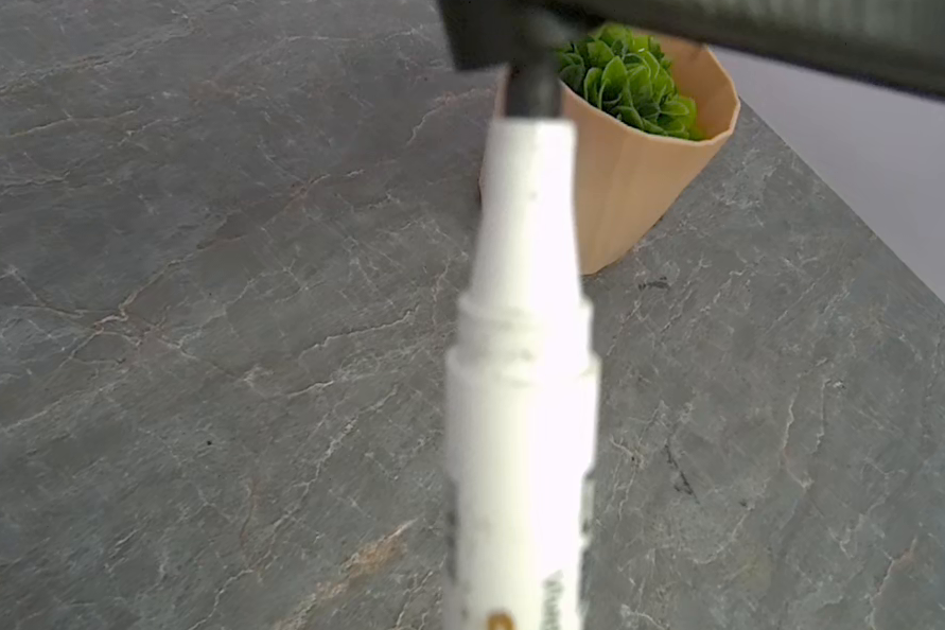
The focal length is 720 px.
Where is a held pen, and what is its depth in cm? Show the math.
Position in the image: (523, 468)
Edges: (448, 513), (587, 515)
Span in pixels = sqrt((587 - 448)^2 + (515 - 513)^2) = 139 px
Physical span ≈ 1.2 cm
Distance = focal length * physical span / span in pixels = 720 * 1.2 / 139 = 6.2 cm
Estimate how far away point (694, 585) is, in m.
0.366
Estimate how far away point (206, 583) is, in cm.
29.1
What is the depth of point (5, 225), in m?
0.352
